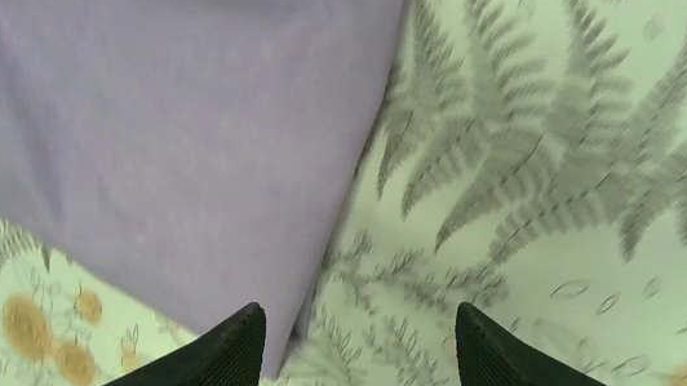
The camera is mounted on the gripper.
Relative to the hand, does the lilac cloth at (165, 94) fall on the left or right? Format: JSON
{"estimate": "left"}

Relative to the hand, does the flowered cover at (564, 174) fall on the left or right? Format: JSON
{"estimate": "right"}

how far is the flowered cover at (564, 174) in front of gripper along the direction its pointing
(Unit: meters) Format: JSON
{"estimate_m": 0.051}

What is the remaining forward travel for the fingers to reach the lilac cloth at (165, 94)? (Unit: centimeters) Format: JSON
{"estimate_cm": 11.8}

